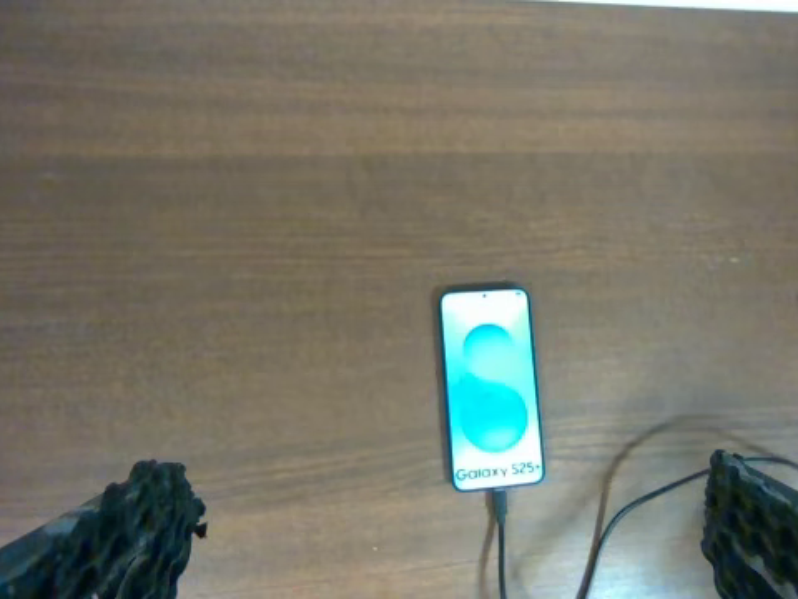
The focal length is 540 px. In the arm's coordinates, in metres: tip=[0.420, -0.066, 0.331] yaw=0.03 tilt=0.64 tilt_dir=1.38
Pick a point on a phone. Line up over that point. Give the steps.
Phone: pixel (487, 323)
Spot straight below the gripper: (381, 410)
Error right in the picture ≈ 0.084 m
Error up in the picture ≈ 0.071 m
Picture right, in the arm's axes = (cos(yaw), sin(yaw)) = (cos(0.03), sin(0.03)) = (1.000, 0.030)
Picture up, in the arm's axes = (-sin(yaw), cos(yaw)) = (-0.030, 1.000)
Move = error right × picture right + error up × picture up = 0.084 × (1.000, 0.030) + 0.071 × (-0.030, 1.000) = (0.082, 0.074) m
Target = tip + move = (0.420, -0.066) + (0.082, 0.074) = (0.502, 0.008) m
Length of the move = √(0.082² + 0.074²) = 0.110 m
Lined up to begin with (within 0.02 m)? 0.110 ≥ 0.02, so no
